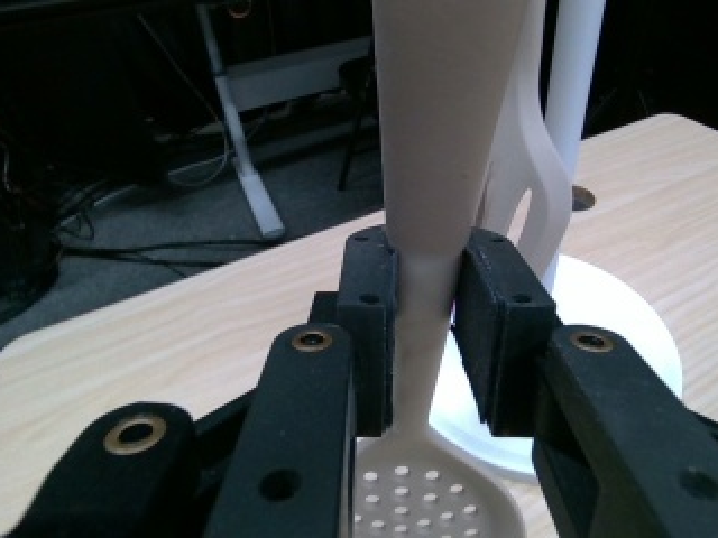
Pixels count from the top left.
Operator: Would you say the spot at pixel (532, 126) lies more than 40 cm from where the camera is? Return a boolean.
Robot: false
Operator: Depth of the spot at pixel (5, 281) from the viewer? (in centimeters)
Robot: 139.1 cm
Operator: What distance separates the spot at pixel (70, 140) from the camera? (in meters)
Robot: 1.680 m
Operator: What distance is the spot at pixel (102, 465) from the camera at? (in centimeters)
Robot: 5.7 cm
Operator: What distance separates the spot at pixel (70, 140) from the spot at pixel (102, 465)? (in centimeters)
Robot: 192.3 cm
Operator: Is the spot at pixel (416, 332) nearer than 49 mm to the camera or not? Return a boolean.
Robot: false
